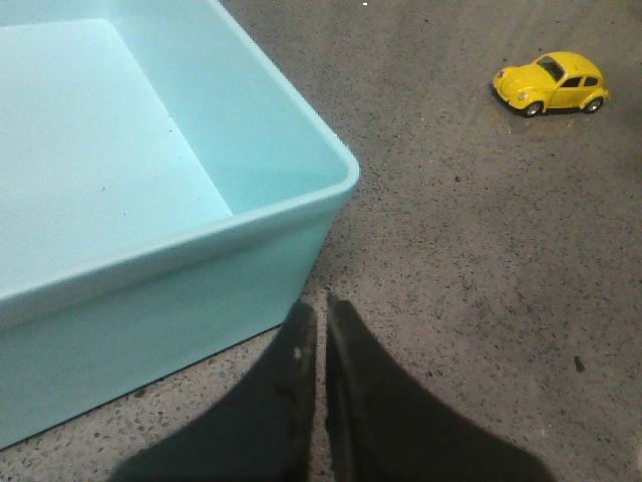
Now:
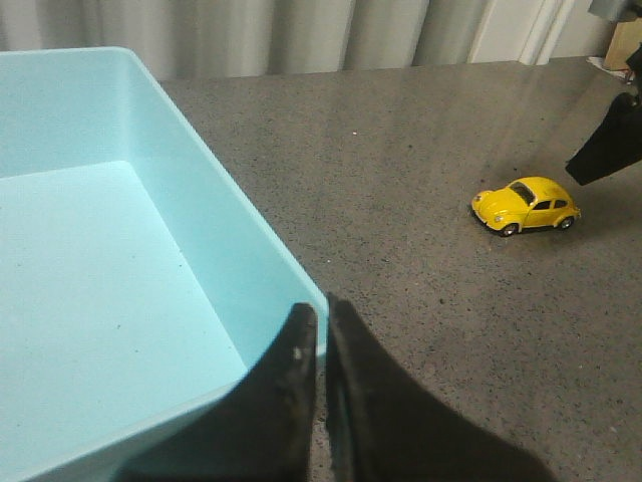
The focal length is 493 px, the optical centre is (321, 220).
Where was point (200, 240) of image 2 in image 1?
[190, 96]
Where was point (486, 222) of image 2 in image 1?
[508, 100]
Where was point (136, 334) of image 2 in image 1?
[123, 198]
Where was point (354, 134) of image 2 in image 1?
[364, 4]
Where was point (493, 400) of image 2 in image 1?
[509, 276]
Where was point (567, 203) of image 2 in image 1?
[598, 81]
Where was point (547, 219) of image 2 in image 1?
[574, 99]
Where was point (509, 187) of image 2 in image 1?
[535, 62]
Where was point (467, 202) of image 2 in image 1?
[488, 80]
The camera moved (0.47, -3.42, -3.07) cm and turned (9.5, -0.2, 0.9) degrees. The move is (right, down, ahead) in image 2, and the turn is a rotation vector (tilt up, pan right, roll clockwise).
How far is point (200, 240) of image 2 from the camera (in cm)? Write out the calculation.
In image 1: (190, 96)
Lens distortion: small
Corrected for the turn = (190, 96) rotated by (-9.5, 0.2, -0.9) degrees = (194, 182)
Shift in y = 182 - 240 = -58 px
Pixels from centre = 182 - 220 = -38 px
Depth = (focal length * move down - pixels from centre * move ahead) / shift = (493 * (-3.42) - (-38) * (-3.07)) / (-58) = (-1686.06 - 116.66) / (-58) = -1802.72 / (-58) = 31.1 cm
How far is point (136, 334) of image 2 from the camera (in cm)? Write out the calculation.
In image 1: (123, 198)
Lens distortion: small
Corrected for the turn = (123, 198) rotated by (-9.5, 0.2, -0.9) degrees = (124, 283)
Shift in y = 283 - 334 = -51 px
Pixels from centre = 283 - 220 = 63 px
Depth = (focal length * move down - pixels from centre * move ahead) / shift = (493 * (-3.42) - 63 * (-3.07)) / (-51) = (-1686.06 - (-193.41)) / (-51) = -1492.65 / (-51) = 29.3 cm
